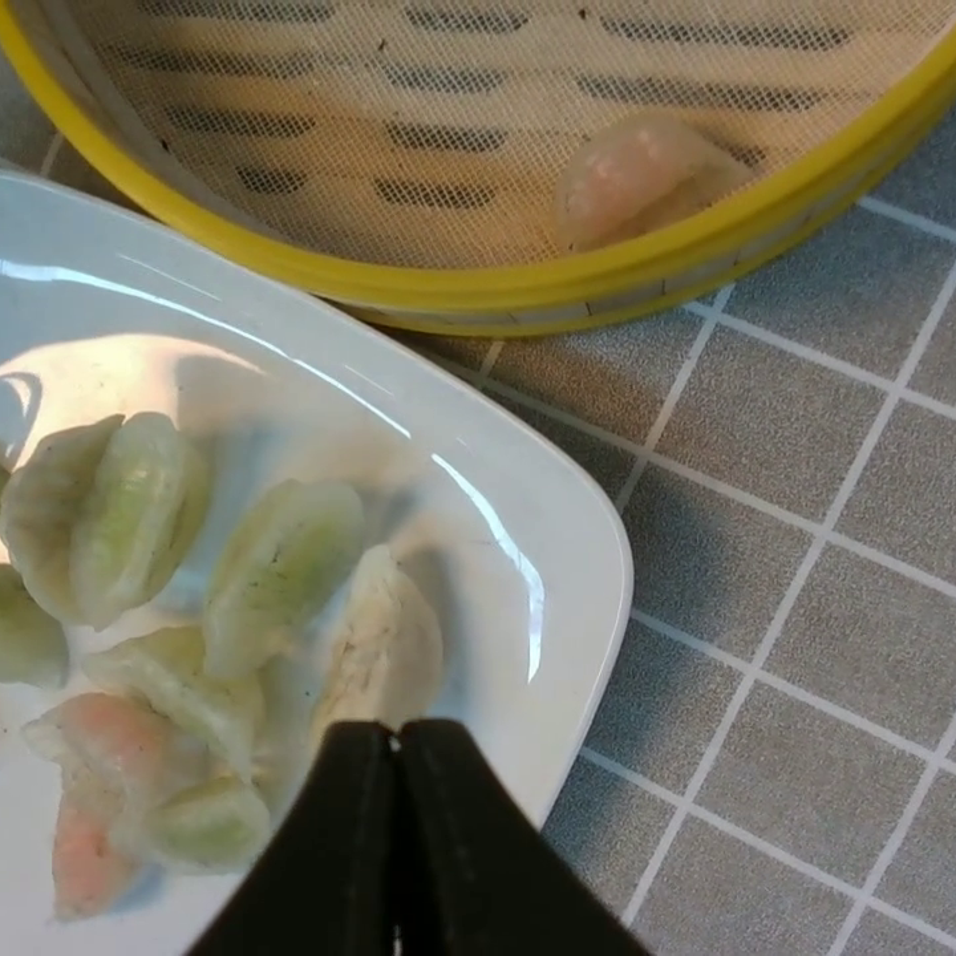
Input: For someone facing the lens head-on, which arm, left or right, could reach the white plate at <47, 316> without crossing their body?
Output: right
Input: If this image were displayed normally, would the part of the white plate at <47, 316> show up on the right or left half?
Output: left
